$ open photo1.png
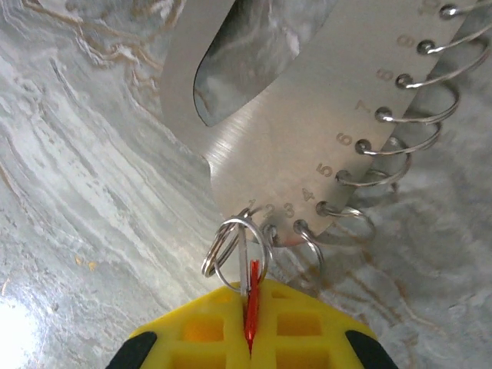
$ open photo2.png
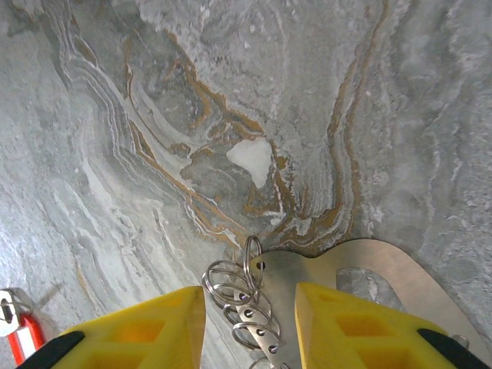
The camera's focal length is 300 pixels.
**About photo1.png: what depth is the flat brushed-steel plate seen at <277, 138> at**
0.095 meters

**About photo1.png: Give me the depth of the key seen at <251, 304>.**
0.074 meters

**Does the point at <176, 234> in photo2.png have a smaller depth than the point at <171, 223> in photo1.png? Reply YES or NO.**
NO

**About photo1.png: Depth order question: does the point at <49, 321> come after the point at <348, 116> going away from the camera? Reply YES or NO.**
YES

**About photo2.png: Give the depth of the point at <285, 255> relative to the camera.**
0.133 meters

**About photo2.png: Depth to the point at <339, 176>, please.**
0.125 meters

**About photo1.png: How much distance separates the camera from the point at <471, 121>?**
0.086 meters

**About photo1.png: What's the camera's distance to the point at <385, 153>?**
0.088 meters

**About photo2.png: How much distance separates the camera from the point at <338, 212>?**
0.128 meters

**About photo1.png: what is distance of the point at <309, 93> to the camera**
0.092 meters

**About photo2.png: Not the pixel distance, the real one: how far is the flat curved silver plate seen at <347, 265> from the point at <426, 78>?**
0.081 meters

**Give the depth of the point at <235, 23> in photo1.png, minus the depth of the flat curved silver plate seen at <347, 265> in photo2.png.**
-0.025 meters

